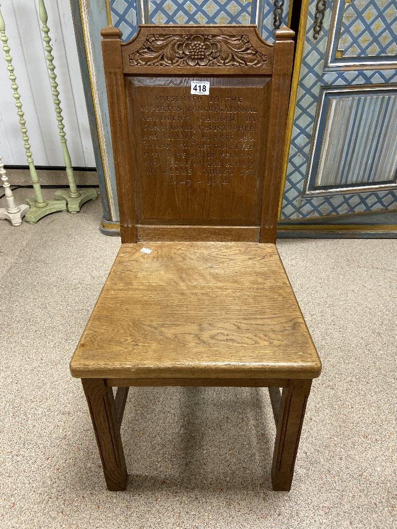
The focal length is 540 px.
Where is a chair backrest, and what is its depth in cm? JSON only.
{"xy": [198, 130], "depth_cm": 117.2}
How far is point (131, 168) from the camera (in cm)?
118.5
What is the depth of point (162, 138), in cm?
117.5
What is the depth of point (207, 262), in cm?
118.4
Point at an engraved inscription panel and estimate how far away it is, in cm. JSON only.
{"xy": [198, 149], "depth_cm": 118.7}
